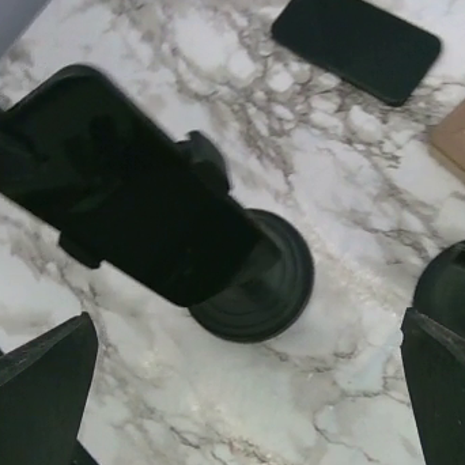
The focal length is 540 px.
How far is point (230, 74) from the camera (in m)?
0.503
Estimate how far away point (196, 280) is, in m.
0.287
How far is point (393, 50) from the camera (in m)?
0.457
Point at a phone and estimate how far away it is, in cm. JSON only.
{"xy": [341, 34], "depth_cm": 47.4}
